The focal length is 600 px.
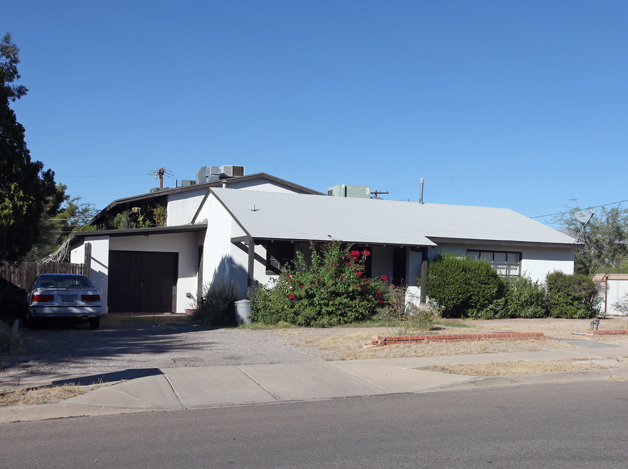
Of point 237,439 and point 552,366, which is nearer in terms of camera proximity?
point 237,439

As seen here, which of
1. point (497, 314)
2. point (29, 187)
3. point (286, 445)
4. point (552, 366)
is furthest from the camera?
point (497, 314)

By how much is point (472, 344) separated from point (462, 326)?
16.6 ft

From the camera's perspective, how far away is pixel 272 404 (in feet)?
27.3

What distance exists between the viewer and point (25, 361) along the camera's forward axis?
1022 centimetres

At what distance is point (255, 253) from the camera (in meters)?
20.1

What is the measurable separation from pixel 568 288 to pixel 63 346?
17326mm

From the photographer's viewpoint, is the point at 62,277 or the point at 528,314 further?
the point at 528,314

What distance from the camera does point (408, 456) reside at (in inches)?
229

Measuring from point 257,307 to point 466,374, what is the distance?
8679 mm

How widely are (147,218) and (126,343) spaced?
754 inches

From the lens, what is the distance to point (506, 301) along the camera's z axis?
70.6 feet

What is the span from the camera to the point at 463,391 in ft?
30.5

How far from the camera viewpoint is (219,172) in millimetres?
33469

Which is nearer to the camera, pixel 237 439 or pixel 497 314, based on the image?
pixel 237 439

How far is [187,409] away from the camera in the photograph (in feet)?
25.9

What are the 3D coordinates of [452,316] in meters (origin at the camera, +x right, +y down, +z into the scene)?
(4.87, 2.88, 21.14)

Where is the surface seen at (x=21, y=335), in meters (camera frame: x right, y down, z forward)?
(-6.31, 2.17, 12.93)

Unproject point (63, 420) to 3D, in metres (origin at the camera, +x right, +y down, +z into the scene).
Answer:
(-3.02, 2.24, 7.23)

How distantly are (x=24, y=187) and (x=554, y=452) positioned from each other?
1243 centimetres

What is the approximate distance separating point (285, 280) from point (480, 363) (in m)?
8.06

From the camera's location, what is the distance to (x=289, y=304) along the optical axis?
17.3 metres

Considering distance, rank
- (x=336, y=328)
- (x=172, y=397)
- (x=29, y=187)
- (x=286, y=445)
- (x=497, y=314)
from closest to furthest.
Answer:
(x=286, y=445)
(x=172, y=397)
(x=29, y=187)
(x=336, y=328)
(x=497, y=314)
